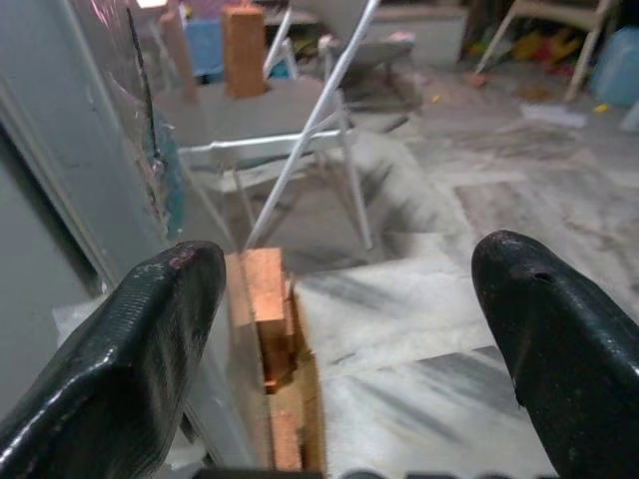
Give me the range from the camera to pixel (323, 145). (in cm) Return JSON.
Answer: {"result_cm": 96.3}
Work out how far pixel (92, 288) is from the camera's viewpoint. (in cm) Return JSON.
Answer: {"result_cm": 18.5}
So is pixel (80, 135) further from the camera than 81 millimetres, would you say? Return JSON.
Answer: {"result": true}
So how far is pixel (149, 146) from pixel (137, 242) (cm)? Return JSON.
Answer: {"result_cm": 6.7}
